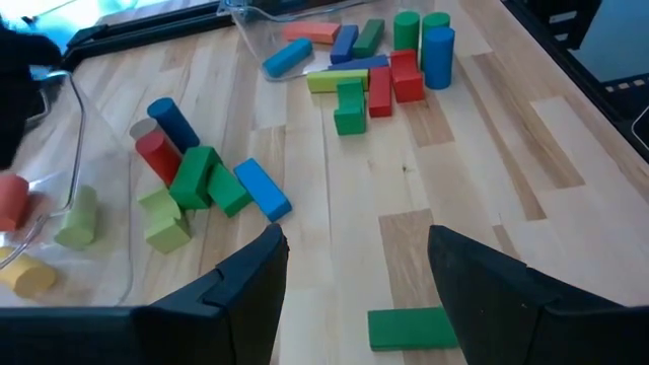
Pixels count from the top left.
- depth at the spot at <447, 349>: 219 millimeters
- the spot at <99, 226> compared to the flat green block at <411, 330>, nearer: the flat green block at <411, 330>
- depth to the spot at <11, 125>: 244 millimeters
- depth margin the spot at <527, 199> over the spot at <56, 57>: 50 millimeters
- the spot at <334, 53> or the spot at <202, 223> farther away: the spot at <334, 53>
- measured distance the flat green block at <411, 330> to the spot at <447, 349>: 28 millimeters
